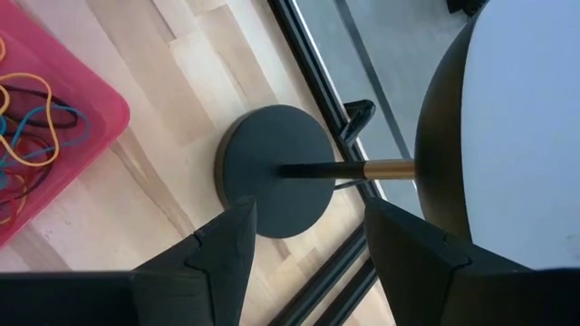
Question: Horizontally speaking, is the pink bin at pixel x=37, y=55 right of the tool tip?
Answer: no

